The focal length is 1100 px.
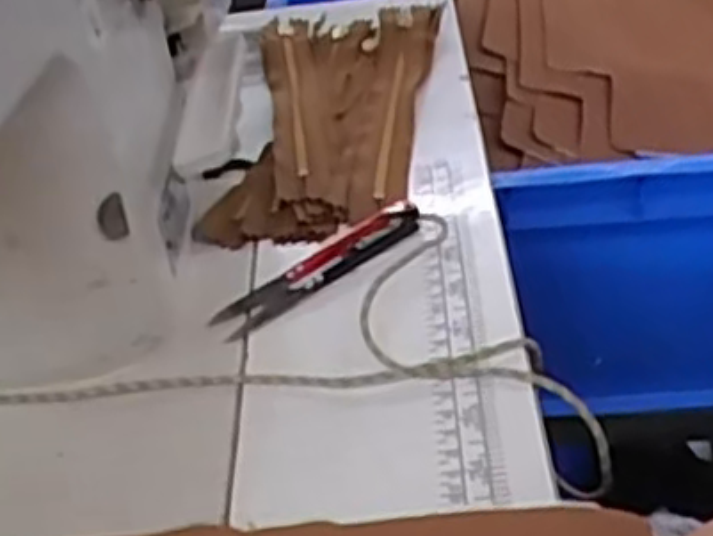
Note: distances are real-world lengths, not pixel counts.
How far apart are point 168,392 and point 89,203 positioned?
0.080 meters

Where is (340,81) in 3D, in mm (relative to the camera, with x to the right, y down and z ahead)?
(-9, -102, 599)

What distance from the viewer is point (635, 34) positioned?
0.754 metres

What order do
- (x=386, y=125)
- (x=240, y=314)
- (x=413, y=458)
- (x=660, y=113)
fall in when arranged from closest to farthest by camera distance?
(x=413, y=458) → (x=240, y=314) → (x=386, y=125) → (x=660, y=113)

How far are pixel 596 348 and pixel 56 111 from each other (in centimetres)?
45.1

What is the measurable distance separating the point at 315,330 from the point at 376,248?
0.053 metres

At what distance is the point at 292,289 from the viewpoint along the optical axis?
1.515 feet

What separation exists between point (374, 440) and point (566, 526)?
0.079 m

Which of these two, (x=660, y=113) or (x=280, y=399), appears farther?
(x=660, y=113)

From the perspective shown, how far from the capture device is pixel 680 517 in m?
0.912

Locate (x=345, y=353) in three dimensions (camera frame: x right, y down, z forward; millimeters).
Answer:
(-4, 33, 428)

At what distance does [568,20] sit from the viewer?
74.0cm

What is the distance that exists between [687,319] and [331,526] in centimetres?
40.6

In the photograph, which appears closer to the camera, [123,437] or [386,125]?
[123,437]

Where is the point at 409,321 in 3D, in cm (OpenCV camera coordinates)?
(2.1, 2.1, 43.6)

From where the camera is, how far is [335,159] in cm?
53.0

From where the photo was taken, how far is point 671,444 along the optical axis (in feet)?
2.557

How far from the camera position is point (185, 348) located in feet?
1.446

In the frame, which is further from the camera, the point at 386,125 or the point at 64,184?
the point at 386,125

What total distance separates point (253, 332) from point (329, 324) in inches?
1.24

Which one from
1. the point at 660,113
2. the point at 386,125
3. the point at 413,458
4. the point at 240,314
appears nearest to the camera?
the point at 413,458

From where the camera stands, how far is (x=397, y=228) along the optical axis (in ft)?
1.588

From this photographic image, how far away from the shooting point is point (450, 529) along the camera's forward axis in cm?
35.3
